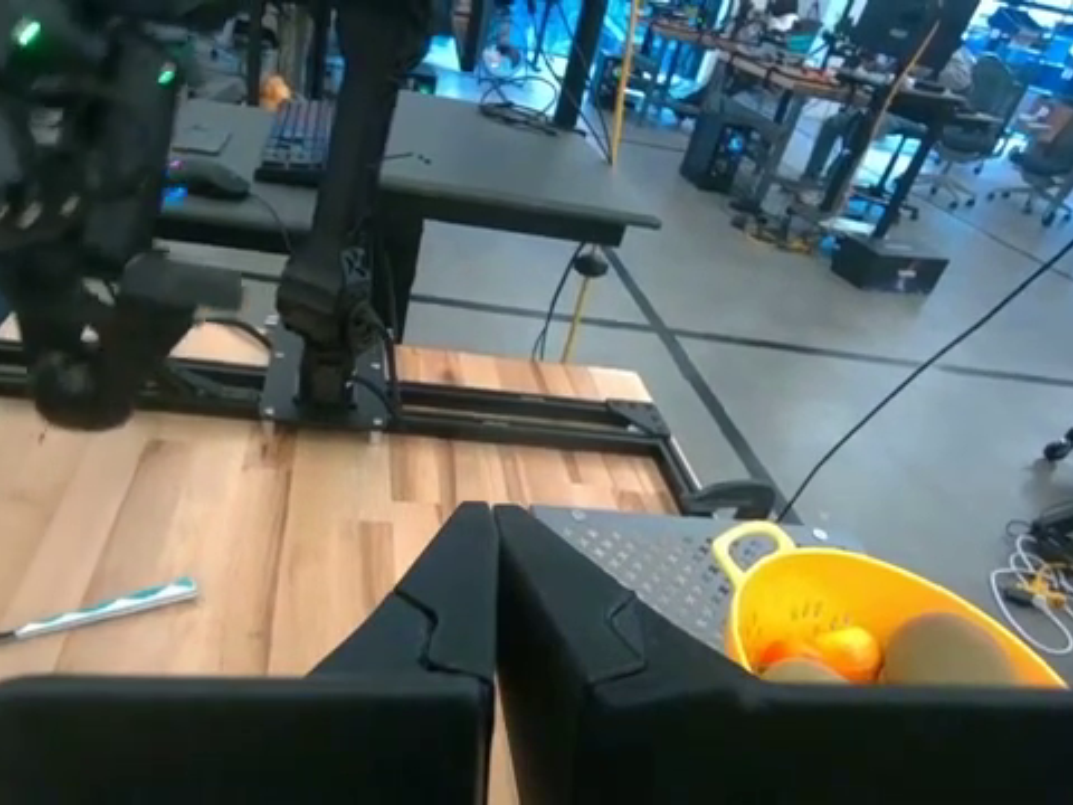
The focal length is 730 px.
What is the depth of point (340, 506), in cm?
65.7
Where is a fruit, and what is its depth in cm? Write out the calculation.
Location: (848, 647)
Edge pixels: (826, 664), (879, 647)
Size in pixels = sqrt((879 - 826)^2 + (664 - 647)^2) = 56 px
Real size ≈ 2.7 cm
Distance = focal length * real size / size in pixels = 730 * 2.7 / 56 = 35.2 cm
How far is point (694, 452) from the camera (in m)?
2.408
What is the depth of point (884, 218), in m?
4.230
